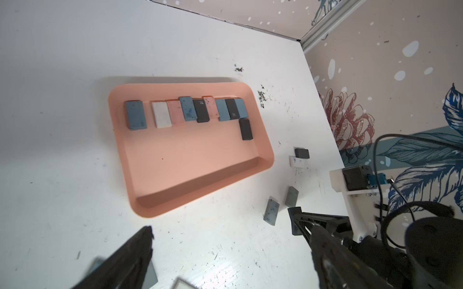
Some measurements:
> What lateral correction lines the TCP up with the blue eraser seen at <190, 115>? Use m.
left 0.08 m
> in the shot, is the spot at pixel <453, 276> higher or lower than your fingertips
lower
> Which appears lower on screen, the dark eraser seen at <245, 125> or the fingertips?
the fingertips
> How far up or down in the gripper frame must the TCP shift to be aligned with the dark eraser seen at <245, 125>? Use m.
down 0.05 m
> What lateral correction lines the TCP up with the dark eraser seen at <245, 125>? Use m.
right 0.03 m
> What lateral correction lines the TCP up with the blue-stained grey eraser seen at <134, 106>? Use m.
left 0.16 m
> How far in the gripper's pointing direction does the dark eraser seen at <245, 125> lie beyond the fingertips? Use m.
0.28 m
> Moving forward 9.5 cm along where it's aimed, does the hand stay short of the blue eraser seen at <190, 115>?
yes
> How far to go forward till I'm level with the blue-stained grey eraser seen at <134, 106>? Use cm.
20 cm
